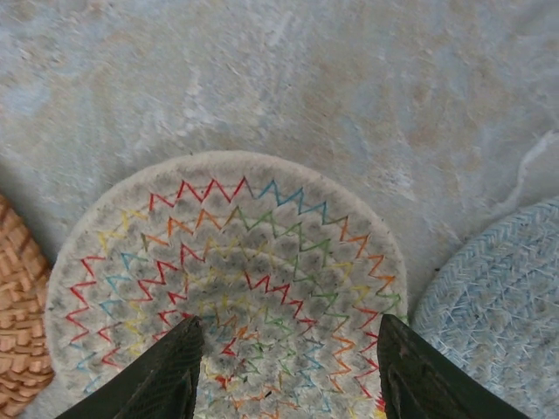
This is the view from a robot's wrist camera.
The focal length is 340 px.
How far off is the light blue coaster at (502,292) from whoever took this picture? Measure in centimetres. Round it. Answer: 9 cm.
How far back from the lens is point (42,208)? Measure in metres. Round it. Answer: 0.10 m.
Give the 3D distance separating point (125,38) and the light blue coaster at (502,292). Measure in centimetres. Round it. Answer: 12 cm.
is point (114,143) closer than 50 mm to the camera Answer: No.
